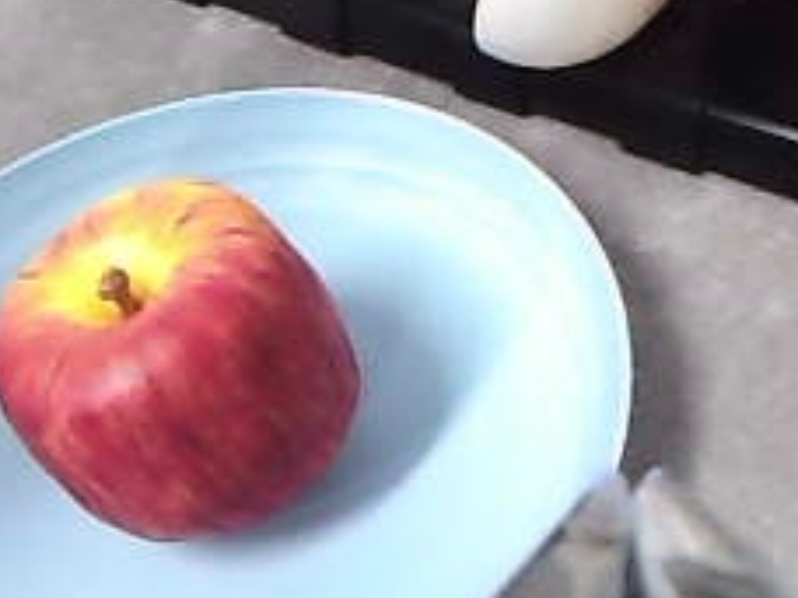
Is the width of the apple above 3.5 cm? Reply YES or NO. YES.
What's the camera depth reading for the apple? 30.7 cm.
